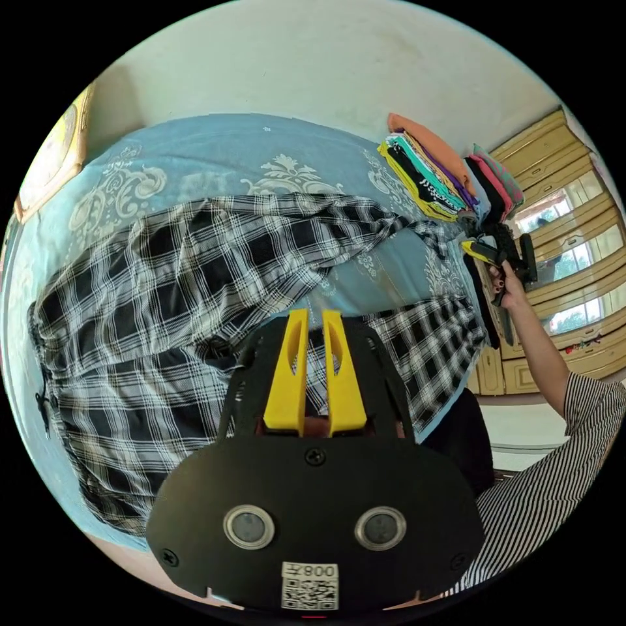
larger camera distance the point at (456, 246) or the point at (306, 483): point at (456, 246)
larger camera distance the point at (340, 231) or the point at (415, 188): point at (415, 188)
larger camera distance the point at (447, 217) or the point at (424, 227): point at (447, 217)
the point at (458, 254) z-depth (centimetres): 57.0
